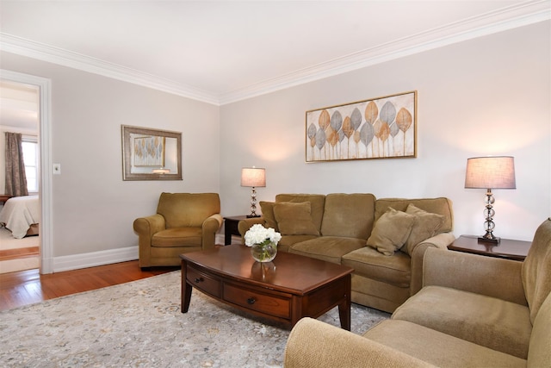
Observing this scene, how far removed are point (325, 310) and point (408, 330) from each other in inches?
26.1

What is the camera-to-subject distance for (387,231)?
99.2 inches

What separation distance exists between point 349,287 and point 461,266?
2.23 feet

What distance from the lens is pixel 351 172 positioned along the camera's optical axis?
142 inches

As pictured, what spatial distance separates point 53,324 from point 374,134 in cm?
338

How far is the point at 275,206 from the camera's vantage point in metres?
3.46

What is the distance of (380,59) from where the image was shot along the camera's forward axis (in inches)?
132

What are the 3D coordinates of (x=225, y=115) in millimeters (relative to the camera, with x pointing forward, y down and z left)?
(5102, -1156, 856)

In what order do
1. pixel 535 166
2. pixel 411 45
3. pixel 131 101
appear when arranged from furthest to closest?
pixel 131 101, pixel 411 45, pixel 535 166

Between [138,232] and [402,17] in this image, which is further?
[138,232]

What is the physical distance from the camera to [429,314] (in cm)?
140

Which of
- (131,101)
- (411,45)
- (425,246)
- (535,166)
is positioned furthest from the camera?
(131,101)

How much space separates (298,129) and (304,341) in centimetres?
344

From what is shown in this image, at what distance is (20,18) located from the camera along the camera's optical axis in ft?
8.89

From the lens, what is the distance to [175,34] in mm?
2947

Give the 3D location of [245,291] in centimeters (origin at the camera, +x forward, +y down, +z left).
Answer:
(191, 69, 19)

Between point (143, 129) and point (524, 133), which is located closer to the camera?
point (524, 133)

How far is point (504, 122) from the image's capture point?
2645 mm

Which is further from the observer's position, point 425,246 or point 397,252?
point 397,252

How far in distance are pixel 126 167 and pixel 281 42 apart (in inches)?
102

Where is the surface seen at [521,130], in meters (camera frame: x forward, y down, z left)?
(2.57, -0.46, -2.10)

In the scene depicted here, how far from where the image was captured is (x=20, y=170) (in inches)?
285
